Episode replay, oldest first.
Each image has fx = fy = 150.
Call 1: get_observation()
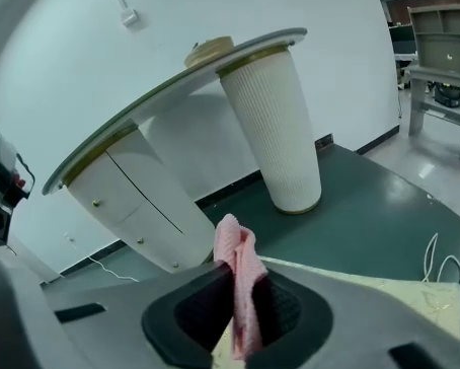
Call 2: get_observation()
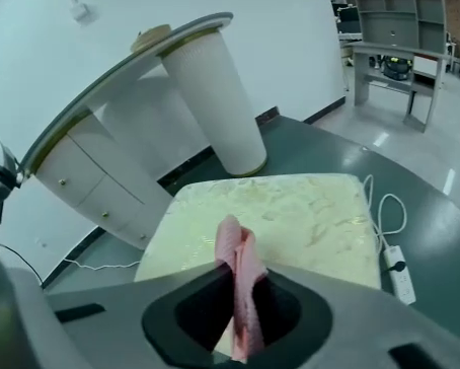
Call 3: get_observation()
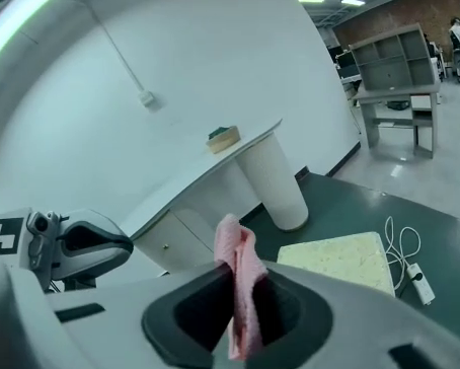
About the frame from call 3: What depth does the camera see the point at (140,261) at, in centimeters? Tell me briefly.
Around 122.9 cm.
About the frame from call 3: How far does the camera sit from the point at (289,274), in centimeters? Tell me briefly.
It's about 7.2 cm away.
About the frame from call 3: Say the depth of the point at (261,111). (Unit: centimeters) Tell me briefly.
Close to 123.2 cm.
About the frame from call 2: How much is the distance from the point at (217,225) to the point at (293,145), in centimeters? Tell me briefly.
roughly 88.9 cm
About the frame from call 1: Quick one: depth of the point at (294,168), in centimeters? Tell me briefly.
61.0 cm or so.
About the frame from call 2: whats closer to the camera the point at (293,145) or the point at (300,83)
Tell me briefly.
Looks like the point at (293,145).
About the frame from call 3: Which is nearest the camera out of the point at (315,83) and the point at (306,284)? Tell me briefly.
The closer one is the point at (306,284).
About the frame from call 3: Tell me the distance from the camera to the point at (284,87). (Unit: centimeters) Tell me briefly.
That's 123.3 cm.
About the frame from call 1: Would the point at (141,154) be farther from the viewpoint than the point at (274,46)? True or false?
true
